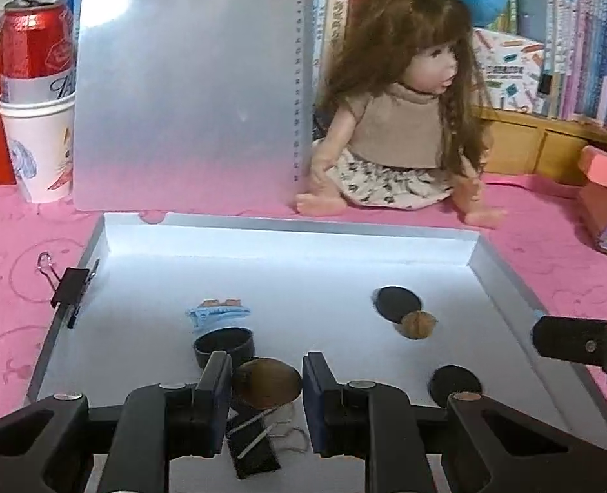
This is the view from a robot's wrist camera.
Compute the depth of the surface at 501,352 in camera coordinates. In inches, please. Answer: Approx. 11.9 in.
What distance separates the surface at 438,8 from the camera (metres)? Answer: Approx. 0.386 m.
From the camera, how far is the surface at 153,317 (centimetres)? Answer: Approx. 28.3 cm.
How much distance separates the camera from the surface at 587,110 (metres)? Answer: Approx. 0.626 m.
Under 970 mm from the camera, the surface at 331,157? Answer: Yes.
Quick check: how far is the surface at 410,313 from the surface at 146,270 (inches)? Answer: Approx. 7.1 in.
